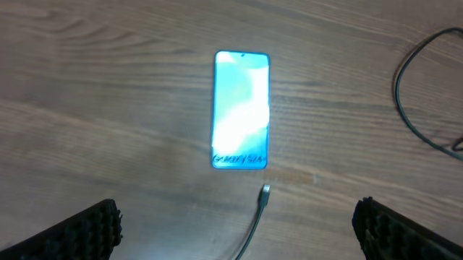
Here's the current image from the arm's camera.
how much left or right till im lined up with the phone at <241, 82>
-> right 1.3 cm
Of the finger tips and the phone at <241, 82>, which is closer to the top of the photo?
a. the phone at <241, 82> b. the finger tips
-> a
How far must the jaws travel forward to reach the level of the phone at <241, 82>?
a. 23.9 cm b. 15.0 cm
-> a
